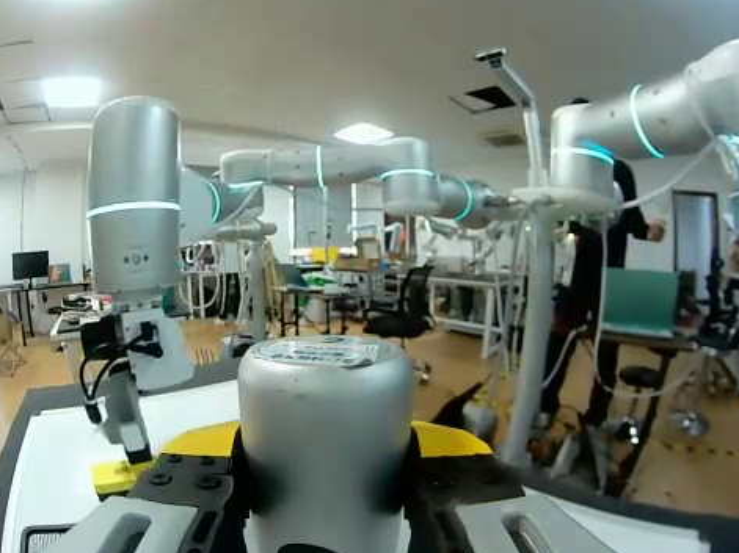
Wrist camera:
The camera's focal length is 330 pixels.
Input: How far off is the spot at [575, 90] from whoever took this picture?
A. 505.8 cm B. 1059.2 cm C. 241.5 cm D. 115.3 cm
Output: C. 241.5 cm
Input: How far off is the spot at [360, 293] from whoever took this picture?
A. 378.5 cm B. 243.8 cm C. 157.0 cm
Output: B. 243.8 cm
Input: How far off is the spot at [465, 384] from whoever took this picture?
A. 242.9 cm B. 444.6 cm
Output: A. 242.9 cm
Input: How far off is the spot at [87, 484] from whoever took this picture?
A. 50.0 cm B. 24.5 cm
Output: B. 24.5 cm
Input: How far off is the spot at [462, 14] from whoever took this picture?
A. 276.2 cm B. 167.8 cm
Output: B. 167.8 cm
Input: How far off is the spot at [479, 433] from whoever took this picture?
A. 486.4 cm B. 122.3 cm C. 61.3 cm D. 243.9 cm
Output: B. 122.3 cm
